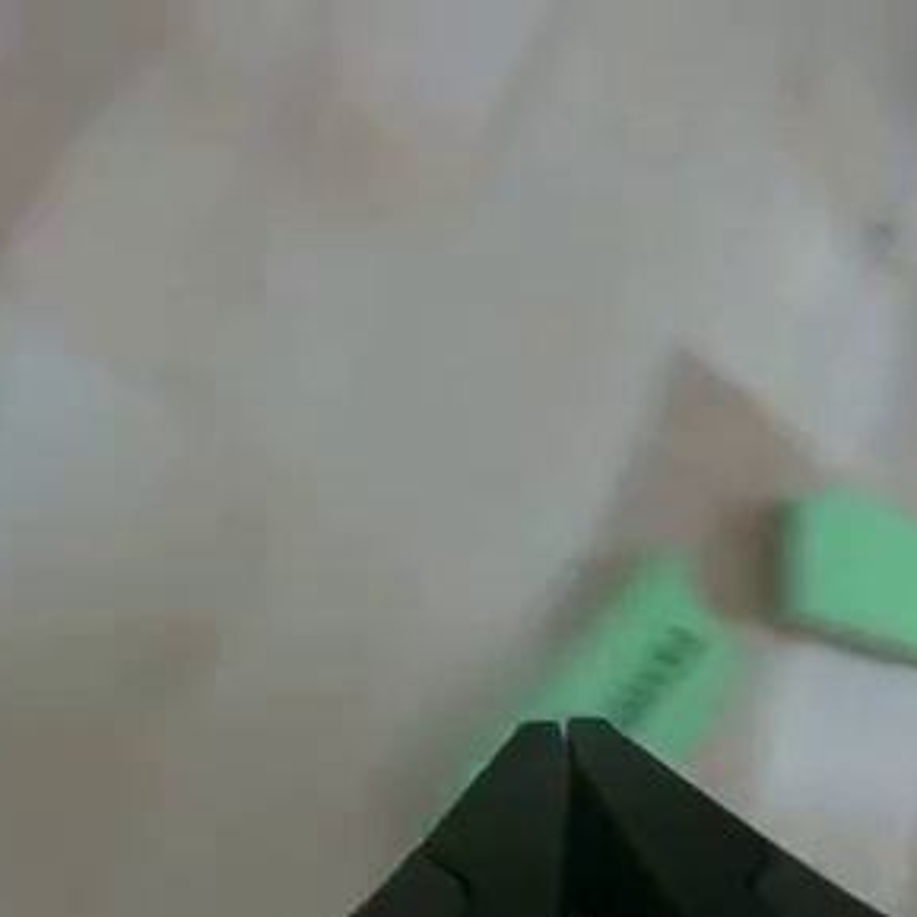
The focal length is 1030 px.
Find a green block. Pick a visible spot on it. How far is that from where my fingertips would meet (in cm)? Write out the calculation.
Where the fingertips would meet: pixel (571, 760), depth ~ 11.0 cm
Green block: pixel (890, 585), depth ~ 17.8 cm
Forward = object depth - fingertip depth = 17.8 - 11.0 = 6.8 cm
Right of the fingertips ~ 6.2 cm
Down from the fingertips ~ -1.8 cm
Straight-line distance = sqrt(forward**2 + right**2 + down**2) = sqrt(6.8**2 + 6.2**2 + (-1.8)**2) = 9.4 cm
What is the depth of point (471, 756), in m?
0.14
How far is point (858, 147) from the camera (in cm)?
19.9
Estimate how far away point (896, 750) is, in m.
0.19
